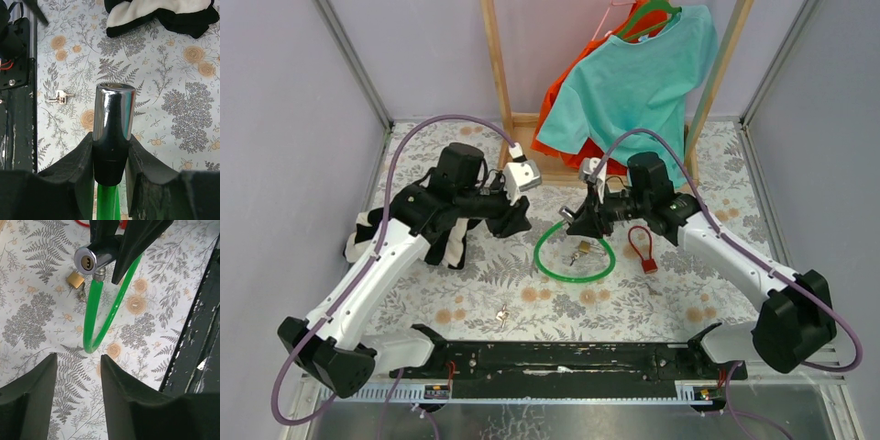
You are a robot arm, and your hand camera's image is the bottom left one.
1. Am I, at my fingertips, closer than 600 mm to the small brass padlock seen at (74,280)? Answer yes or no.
yes
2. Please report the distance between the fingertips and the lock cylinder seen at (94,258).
roughly 74 mm
